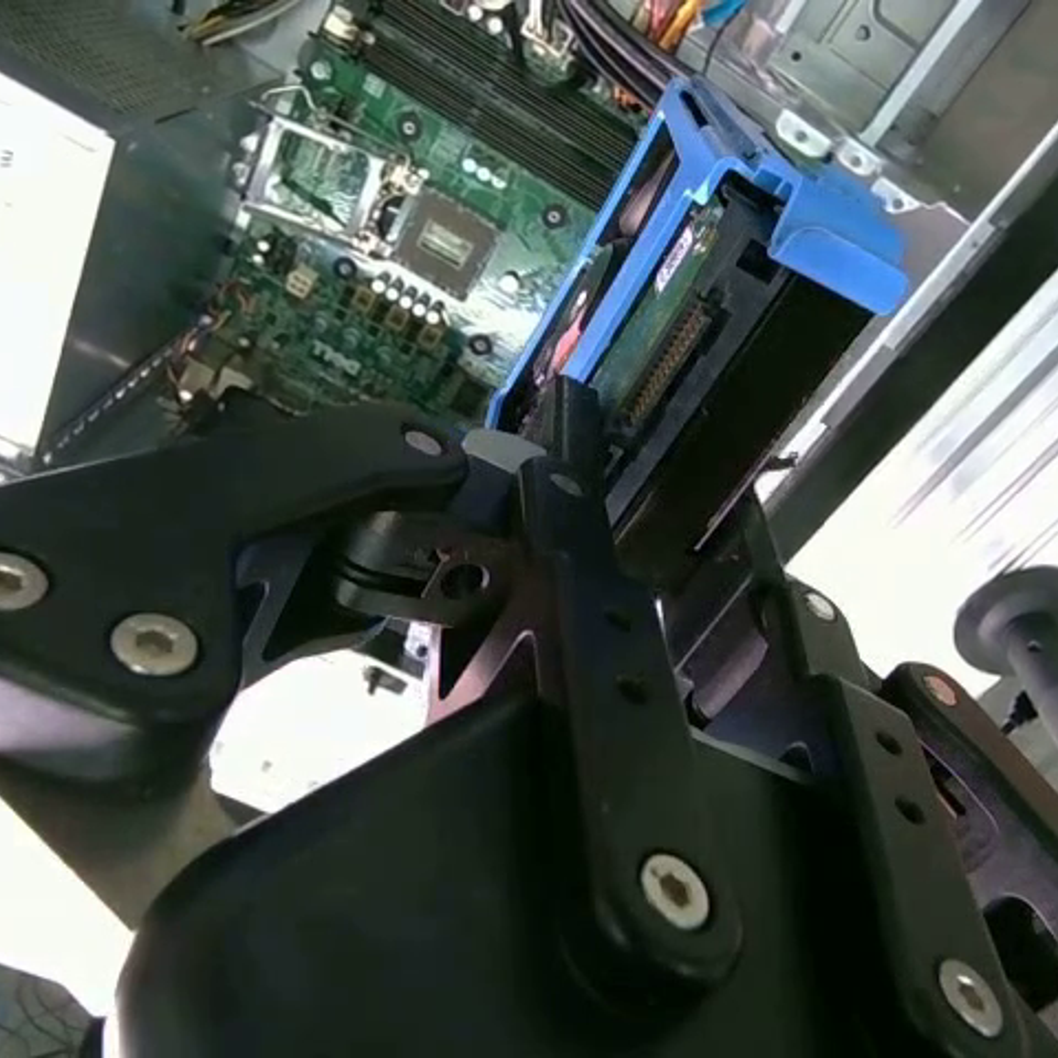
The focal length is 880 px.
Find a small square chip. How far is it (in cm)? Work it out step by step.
Location: (448, 241)
Endpoints: (406, 221), (484, 266)
Size in the image = √((484 - 406)² + (266 - 221)²) = 90 px
Physical size ≈ 4.2 cm
Distance from the camera = focal length × physical size / size in the image = 880 × 4.2 / 90 = 41.1 cm
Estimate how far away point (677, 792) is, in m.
0.07
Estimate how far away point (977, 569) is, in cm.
51.6
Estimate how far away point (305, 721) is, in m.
0.63
